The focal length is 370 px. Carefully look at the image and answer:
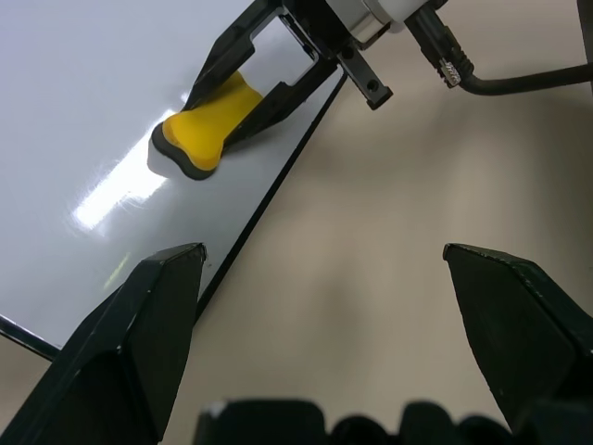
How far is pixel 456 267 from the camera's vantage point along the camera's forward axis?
0.100 meters

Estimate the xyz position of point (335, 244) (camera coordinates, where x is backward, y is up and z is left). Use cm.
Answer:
(-21.8, -1.2, -2.4)

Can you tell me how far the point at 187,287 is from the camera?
9.0 centimetres

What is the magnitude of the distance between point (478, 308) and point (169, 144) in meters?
0.165

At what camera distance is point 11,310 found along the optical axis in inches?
5.66

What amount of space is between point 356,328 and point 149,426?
0.137m

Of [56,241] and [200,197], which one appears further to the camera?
[200,197]

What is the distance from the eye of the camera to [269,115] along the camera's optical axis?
0.196m

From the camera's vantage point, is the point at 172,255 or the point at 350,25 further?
the point at 350,25

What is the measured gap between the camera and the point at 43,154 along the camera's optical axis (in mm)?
167

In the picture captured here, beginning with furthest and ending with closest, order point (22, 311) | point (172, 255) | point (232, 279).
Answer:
point (232, 279), point (22, 311), point (172, 255)

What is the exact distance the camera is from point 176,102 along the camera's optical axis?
21.3 centimetres

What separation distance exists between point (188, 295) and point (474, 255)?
7.2 centimetres

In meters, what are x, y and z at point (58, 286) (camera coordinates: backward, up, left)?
(-0.155, -0.027, 0.102)

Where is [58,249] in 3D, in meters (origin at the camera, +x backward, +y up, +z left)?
(-0.159, -0.011, 0.105)

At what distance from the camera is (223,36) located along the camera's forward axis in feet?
0.596

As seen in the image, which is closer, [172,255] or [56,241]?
[172,255]

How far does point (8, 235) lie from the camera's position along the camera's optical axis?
0.495 ft

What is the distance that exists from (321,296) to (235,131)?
0.101m

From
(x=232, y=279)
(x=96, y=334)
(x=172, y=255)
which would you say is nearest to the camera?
(x=96, y=334)

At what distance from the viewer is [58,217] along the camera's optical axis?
163 mm

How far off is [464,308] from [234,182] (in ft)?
0.503

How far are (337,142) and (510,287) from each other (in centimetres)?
20.5
